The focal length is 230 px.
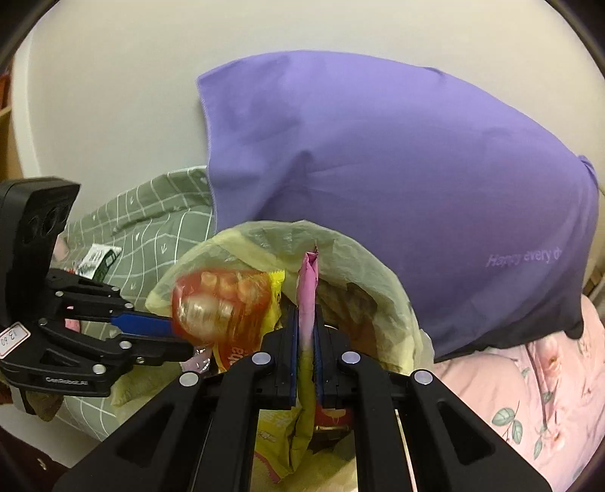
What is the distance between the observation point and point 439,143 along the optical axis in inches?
8.77

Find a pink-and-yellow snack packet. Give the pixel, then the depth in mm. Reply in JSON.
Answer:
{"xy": [308, 280], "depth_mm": 118}

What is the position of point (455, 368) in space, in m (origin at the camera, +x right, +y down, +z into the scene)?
(0.312, 0.232, 0.358)

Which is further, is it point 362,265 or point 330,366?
point 362,265

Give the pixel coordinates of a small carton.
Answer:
[98,259]

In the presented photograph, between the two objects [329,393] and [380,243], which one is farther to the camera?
[380,243]

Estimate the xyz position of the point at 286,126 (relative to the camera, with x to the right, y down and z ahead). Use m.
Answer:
(-0.018, -0.145, 0.236)

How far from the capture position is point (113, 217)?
380 millimetres

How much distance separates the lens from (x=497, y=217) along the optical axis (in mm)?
262

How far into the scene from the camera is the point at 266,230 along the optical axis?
20.5cm

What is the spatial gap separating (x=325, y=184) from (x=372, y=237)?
3.40 inches

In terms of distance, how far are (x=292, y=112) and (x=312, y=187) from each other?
0.093 m

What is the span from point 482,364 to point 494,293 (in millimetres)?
175

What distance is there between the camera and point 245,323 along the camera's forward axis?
163 mm

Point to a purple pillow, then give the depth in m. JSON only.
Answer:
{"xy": [378, 151], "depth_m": 0.228}

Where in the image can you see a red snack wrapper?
(219, 302)

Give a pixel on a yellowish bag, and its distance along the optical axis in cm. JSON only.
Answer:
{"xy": [362, 273], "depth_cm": 13.4}

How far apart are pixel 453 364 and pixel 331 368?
0.456 metres

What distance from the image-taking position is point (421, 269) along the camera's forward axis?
0.300m

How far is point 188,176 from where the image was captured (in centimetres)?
30.6

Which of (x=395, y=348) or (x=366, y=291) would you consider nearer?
(x=395, y=348)

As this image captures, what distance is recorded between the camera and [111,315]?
4.77 inches
